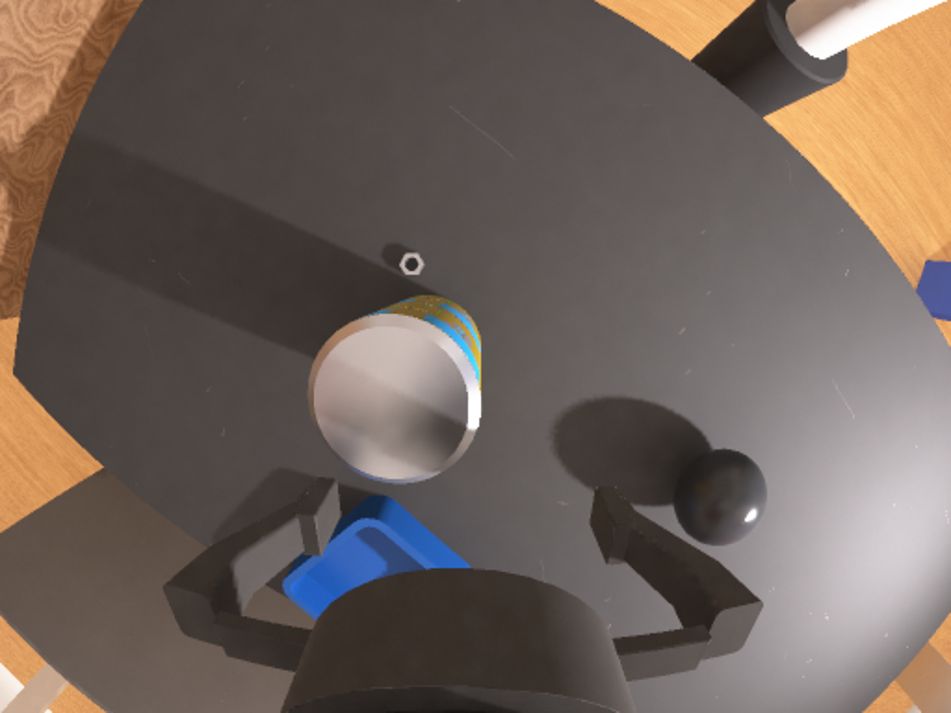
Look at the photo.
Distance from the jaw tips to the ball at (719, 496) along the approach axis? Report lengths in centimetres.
6.1 centimetres more.

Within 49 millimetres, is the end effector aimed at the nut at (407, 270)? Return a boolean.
False

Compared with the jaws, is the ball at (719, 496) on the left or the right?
Right, that's it.

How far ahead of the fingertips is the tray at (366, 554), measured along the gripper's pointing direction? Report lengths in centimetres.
11.8 centimetres forward.

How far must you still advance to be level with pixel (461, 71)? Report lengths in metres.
I'd say 0.128 metres.

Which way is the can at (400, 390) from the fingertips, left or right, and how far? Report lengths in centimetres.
Just about 2.3 centimetres to the left.

